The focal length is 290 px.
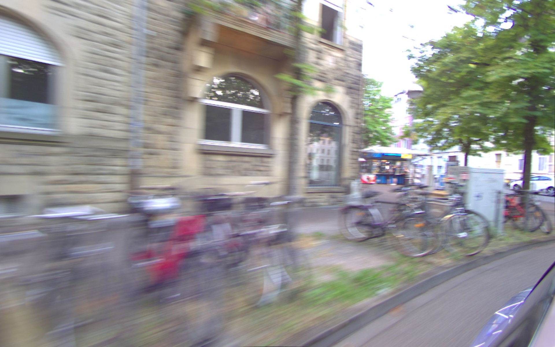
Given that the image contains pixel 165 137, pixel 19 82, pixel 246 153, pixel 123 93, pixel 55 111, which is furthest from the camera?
pixel 19 82

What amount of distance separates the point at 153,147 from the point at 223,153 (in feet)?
5.79

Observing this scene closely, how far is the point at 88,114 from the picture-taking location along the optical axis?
581cm

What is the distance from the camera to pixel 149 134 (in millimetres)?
6688

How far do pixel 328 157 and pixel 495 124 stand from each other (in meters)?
8.70

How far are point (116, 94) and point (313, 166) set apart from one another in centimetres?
1155

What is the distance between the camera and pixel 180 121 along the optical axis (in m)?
7.05

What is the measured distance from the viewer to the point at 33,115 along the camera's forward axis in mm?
5459

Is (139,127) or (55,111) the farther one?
(139,127)

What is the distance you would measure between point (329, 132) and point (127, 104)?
355 inches

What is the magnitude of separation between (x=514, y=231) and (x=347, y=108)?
5797 mm

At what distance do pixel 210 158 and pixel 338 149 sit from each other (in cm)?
500

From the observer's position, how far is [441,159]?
1812 inches

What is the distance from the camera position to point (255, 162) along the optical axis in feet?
27.0

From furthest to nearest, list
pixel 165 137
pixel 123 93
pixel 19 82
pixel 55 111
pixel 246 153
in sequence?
pixel 19 82, pixel 246 153, pixel 165 137, pixel 123 93, pixel 55 111

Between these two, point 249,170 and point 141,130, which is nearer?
point 141,130

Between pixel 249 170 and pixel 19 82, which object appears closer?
pixel 249 170

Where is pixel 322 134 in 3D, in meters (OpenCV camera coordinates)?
(2.75, -1.93, 16.18)

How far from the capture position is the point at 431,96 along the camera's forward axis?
1089 cm

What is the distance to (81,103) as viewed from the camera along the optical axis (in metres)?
5.75

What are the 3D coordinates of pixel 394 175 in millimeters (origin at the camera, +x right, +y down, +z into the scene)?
(10107, 438, 24060)

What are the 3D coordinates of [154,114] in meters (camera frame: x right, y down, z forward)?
(-2.79, -1.25, 6.70)

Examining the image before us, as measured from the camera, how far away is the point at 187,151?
7.16m
